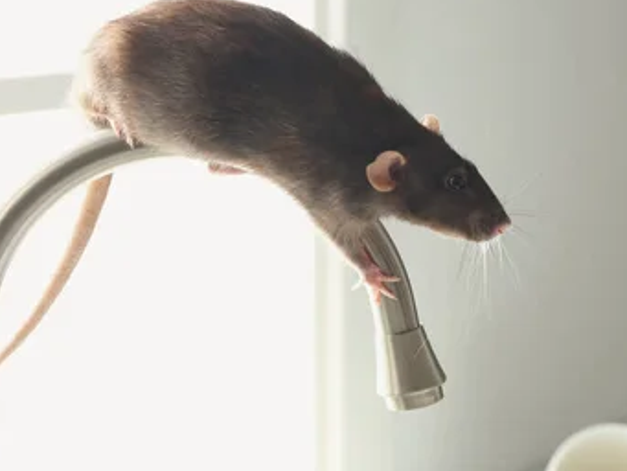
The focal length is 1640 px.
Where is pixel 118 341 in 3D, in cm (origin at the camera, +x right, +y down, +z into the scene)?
(-16, 9, 133)

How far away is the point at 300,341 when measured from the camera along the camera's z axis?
1.38 m

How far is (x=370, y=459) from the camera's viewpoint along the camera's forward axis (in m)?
1.43

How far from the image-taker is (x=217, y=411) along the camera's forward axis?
4.55 ft

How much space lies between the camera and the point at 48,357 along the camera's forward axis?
4.19ft

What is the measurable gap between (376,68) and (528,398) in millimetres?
464

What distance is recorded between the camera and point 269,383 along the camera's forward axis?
1372mm

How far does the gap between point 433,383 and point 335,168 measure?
0.12 meters

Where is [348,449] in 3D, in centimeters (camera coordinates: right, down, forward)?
(3, 18, 140)

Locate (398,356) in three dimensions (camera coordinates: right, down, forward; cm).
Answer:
(4, 6, 81)

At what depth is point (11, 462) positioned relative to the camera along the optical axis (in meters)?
1.27

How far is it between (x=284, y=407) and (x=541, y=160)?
1.42 feet

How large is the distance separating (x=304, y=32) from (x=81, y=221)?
0.20 m

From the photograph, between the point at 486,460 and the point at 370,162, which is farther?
the point at 486,460

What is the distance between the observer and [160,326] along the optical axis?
4.44 feet

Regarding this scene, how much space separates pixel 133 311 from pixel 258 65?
0.57 meters

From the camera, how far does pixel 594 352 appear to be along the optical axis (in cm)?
180

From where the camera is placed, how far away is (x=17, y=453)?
1271mm

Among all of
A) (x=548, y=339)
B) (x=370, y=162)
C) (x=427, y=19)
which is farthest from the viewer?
(x=548, y=339)

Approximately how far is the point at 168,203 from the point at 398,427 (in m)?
0.31

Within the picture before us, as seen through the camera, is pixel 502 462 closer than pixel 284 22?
No

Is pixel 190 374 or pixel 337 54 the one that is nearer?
pixel 337 54

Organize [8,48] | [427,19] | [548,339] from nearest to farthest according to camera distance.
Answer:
[8,48] → [427,19] → [548,339]
